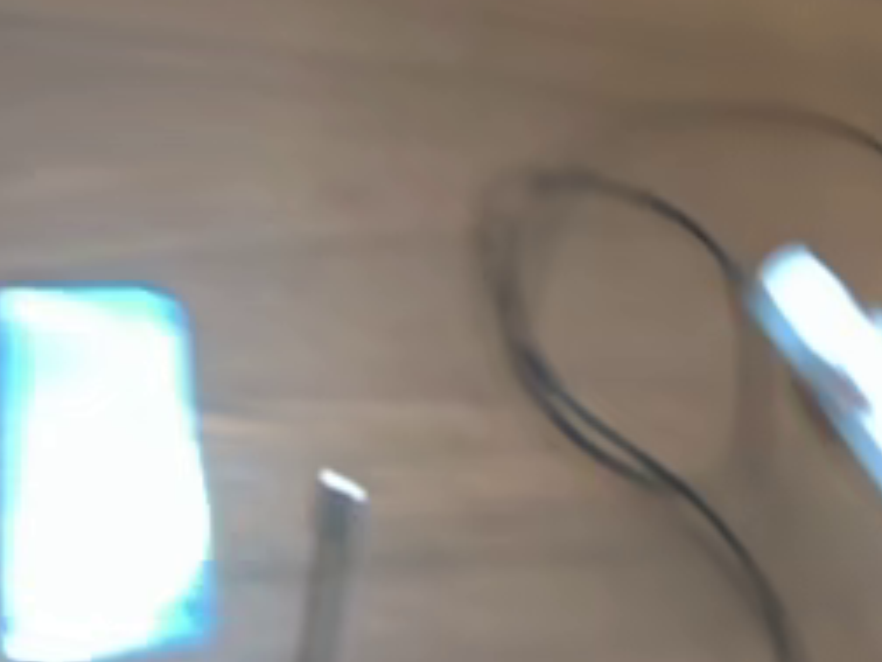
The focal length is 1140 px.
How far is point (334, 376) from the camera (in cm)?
57.0
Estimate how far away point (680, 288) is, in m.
0.714
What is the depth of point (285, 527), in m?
0.524
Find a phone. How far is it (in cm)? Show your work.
Pixel: (99, 446)
Edge pixels: (96, 290), (105, 657)
Apparent size = √((105 − 96)² + (657 − 290)²) = 367 px
Physical size ≈ 15.8 cm
Depth = focal length × physical size ÷ apparent size = 1140 × 15.8 ÷ 367 = 49.1 cm
